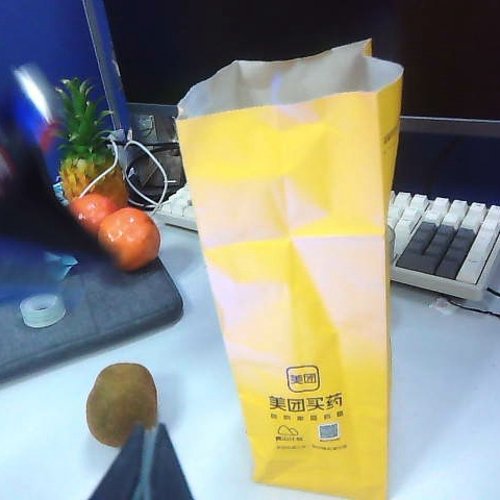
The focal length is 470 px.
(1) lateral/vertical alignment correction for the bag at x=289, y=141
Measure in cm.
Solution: Right by 5 cm, up by 1 cm.
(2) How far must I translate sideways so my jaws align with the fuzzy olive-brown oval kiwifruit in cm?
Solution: Left by 5 cm.
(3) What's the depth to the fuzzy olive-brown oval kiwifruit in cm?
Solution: Around 39 cm.
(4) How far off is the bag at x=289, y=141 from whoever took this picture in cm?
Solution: Around 23 cm.
